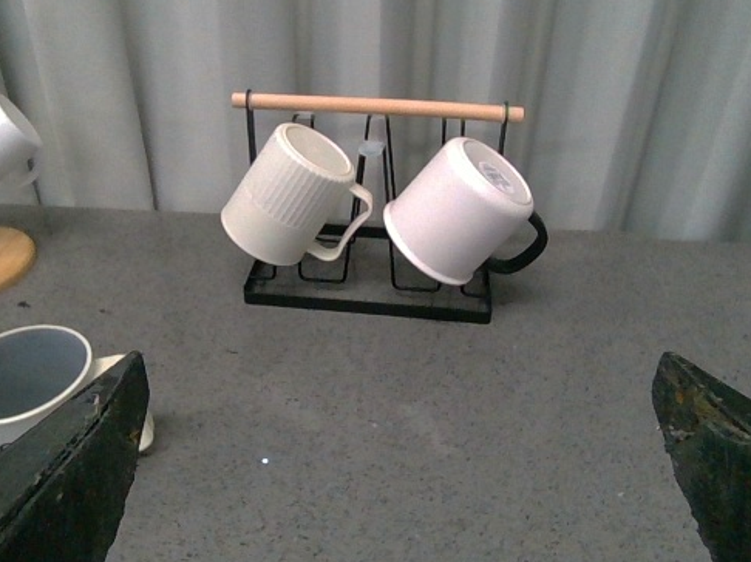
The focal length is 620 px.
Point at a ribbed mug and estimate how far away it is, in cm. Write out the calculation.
Pixel: (292, 199)
Endpoints: (262, 262), (338, 147)
Apparent span = sqrt((338 - 262)**2 + (262 - 147)**2) = 138 px
Real span ~ 11.7 cm
Distance = focal length * real span / apparent span = 620 * 11.7 / 138 = 52.6 cm
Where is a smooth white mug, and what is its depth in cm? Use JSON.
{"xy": [461, 215], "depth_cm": 46.4}
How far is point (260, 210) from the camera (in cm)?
49.9
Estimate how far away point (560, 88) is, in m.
0.645
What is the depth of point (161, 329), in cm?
53.7
